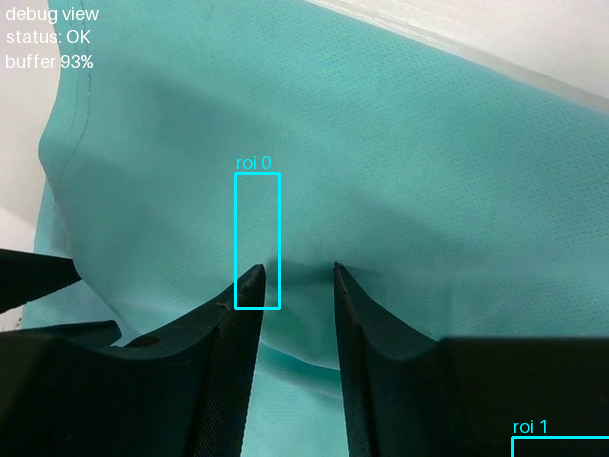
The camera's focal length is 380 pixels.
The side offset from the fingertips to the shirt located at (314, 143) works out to 0.6cm to the right.
